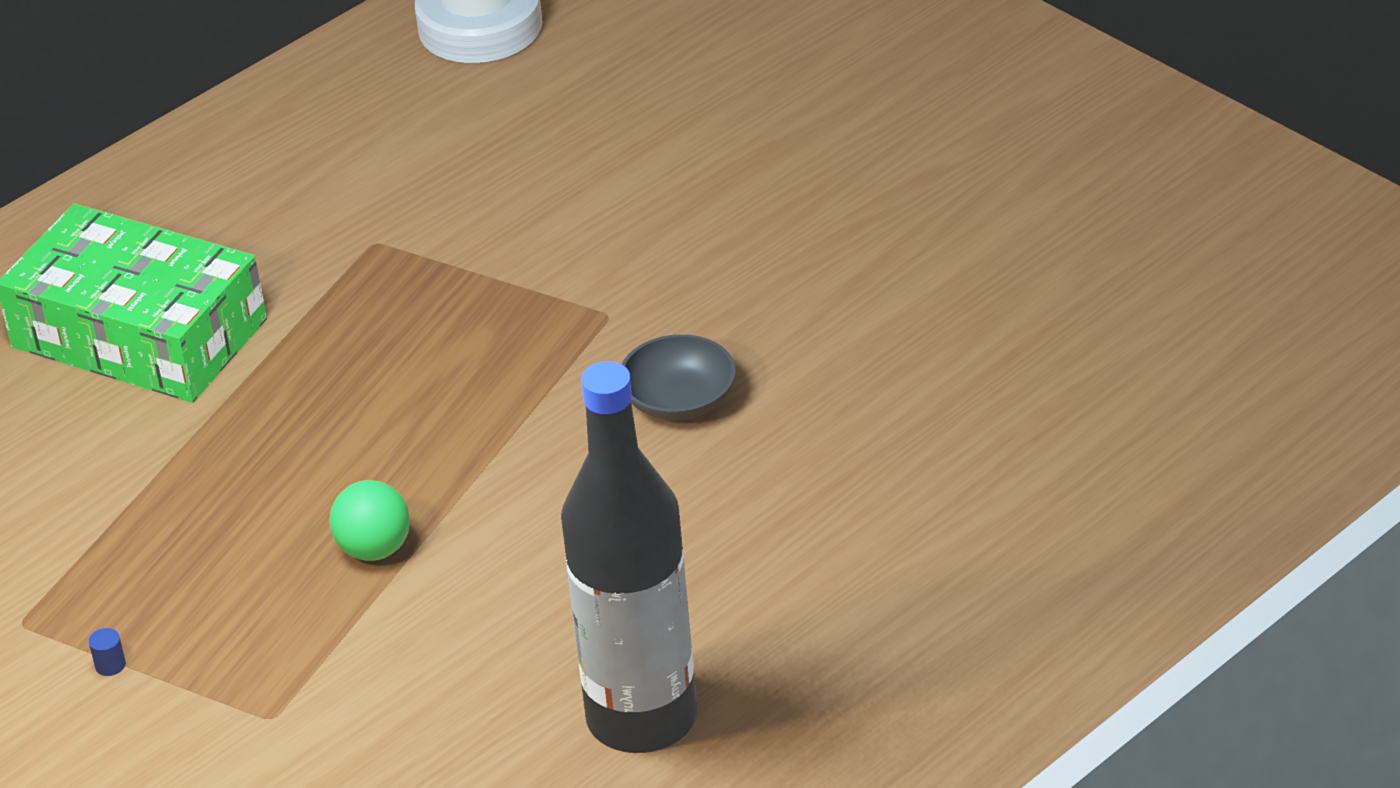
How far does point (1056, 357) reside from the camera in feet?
8.701

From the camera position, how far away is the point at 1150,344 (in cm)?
265.6

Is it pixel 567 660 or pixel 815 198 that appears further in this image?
pixel 815 198

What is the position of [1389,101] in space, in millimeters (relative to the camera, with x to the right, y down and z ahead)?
(785, -333, 4059)

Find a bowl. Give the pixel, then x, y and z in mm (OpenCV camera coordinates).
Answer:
(679, 376), at (-15, -13, 2656)

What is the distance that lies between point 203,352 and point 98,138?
1.551m

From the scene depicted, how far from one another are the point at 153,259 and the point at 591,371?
60.5 cm

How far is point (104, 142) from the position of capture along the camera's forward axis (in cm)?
415.3

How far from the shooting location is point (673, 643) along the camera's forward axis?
7.637 feet

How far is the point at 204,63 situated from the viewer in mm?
4258

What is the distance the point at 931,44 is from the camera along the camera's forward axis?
295.5 centimetres

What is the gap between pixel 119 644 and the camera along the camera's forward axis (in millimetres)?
2455

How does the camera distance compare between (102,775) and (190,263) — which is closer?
(102,775)

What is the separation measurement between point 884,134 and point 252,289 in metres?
0.530

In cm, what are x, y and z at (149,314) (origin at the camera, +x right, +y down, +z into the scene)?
(-41.0, -5.9, 265.3)

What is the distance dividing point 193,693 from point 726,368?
472mm

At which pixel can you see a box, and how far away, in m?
(132, 302), 2.665 m

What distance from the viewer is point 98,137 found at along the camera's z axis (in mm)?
4161

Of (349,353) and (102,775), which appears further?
(349,353)
